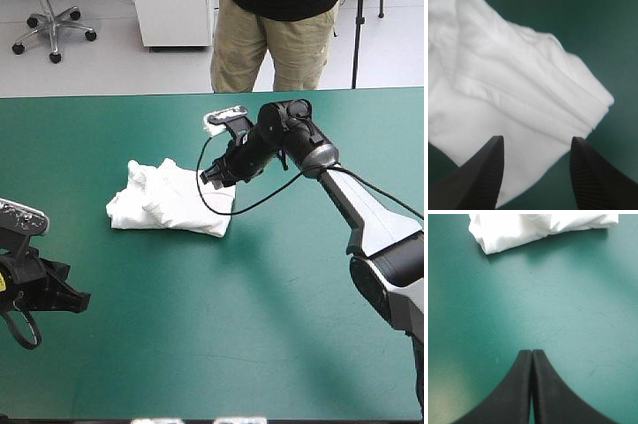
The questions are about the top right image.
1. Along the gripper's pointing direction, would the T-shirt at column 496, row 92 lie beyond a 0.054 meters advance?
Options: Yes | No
Yes
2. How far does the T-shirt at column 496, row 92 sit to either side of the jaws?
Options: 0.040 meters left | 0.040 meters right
0.040 meters left
